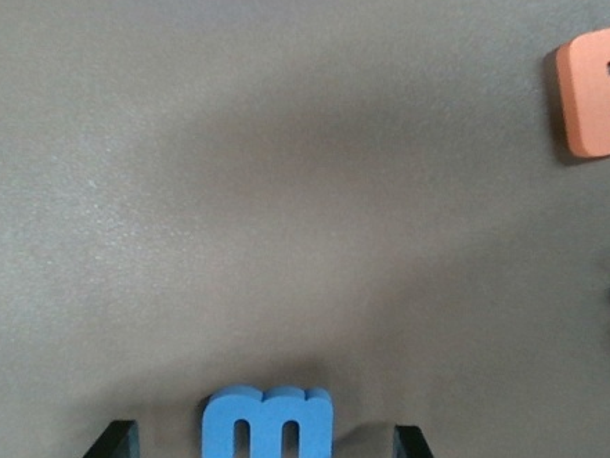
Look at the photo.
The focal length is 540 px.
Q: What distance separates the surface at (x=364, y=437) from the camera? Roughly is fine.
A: 156 millimeters
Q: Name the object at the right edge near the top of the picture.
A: Part of a flat orange piece with rounded corners
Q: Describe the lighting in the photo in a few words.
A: Dim and uneven, with soft shadows
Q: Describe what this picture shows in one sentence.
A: A blue letter m sits between two dark gripper fingertips on a plain grey-brown surface, with part of an orange piece visible at the upper right edge.
